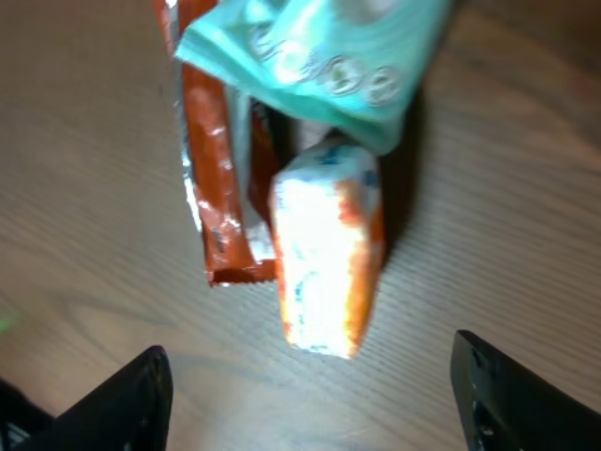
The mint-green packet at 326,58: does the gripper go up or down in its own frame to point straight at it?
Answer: up
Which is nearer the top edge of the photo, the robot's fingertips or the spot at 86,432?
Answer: the robot's fingertips
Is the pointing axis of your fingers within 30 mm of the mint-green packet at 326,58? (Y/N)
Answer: N
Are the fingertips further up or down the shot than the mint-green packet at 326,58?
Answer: down
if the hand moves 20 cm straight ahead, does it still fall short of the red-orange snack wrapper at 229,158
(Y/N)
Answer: N
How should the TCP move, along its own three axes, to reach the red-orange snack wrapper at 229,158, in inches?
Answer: 1.1 in left, 1.2 in up and 3.1 in forward
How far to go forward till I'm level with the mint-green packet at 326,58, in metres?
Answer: 0.057 m
